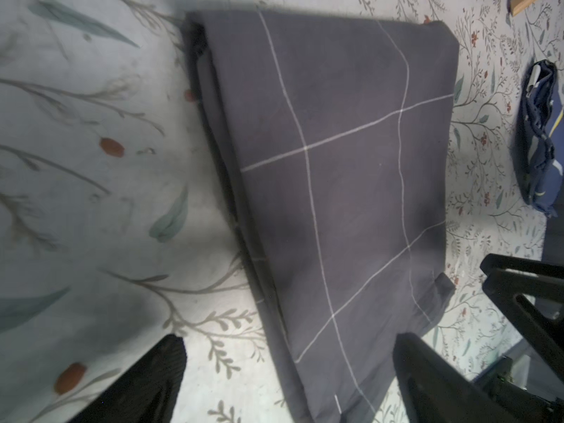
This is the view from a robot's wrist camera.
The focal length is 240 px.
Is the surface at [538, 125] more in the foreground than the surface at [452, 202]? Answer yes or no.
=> no
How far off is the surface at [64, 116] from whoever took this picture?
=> about 8.3 centimetres
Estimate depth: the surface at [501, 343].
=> about 40.3 centimetres
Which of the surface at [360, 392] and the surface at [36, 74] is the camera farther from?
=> the surface at [360, 392]
